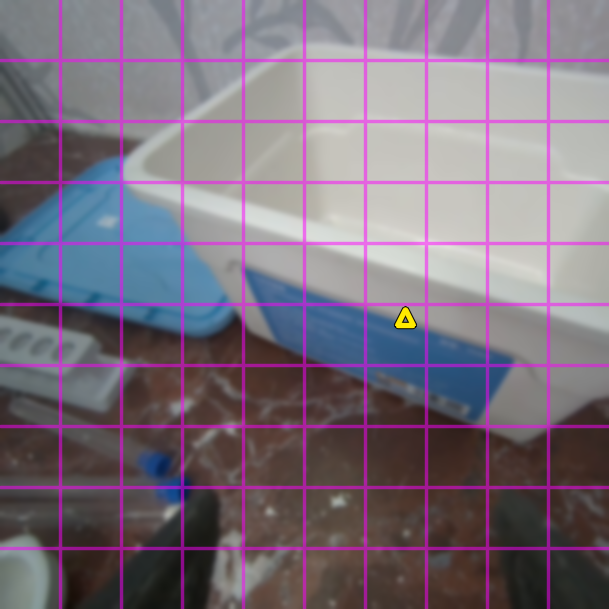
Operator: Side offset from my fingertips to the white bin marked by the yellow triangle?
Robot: Right 3.2 centimetres
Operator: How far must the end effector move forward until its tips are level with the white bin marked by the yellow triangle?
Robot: About 10.9 centimetres
